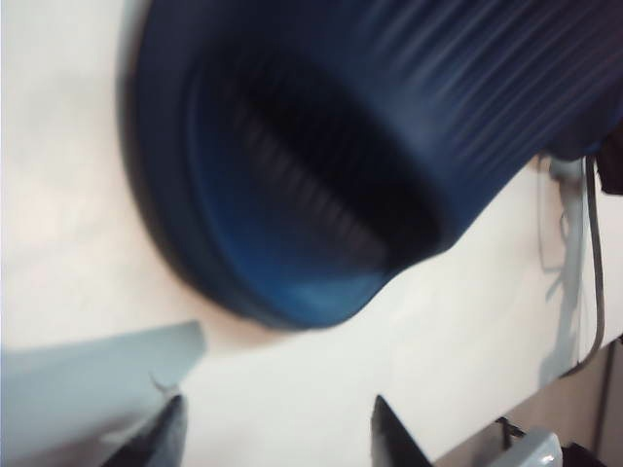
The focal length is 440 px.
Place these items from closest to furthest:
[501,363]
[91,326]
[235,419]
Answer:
[91,326]
[235,419]
[501,363]

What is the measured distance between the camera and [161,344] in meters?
0.120

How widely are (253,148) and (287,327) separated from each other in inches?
2.22

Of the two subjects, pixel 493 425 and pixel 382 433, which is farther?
pixel 493 425

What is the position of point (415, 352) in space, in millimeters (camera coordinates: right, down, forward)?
(48, 59, 221)

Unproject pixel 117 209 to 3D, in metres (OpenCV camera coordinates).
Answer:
(-0.049, -0.006, 0.108)

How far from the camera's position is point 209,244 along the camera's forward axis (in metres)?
0.115

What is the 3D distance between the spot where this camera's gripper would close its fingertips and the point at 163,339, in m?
0.043

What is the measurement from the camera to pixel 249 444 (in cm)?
14.8

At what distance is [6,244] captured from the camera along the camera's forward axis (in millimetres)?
92

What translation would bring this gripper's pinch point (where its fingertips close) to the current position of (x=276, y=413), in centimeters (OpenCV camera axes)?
(-0.6, 2.5, 6.1)

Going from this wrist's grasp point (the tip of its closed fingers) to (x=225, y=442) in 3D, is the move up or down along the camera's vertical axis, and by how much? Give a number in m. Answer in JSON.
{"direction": "down", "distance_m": 0.028}

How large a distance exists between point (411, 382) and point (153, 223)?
6.26 inches

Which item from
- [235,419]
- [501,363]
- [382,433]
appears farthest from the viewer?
[501,363]

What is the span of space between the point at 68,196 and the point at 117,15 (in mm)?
44

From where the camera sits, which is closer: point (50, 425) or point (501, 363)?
point (50, 425)

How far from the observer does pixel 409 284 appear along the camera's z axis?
8.27 inches

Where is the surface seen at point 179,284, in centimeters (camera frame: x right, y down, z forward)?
(-3.9, 1.4, 12.2)

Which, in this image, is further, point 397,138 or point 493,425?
point 493,425

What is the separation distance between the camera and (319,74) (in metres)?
0.101

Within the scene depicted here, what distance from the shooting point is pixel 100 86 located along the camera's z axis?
0.103m

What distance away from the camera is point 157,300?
0.118m

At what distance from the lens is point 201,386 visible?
0.131 metres

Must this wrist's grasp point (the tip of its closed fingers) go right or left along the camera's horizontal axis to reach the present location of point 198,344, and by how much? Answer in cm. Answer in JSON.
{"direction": "left", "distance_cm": 2.6}

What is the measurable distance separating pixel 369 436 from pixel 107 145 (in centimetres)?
16.3

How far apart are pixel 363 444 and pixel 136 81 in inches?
6.69

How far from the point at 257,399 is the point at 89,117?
0.100 m
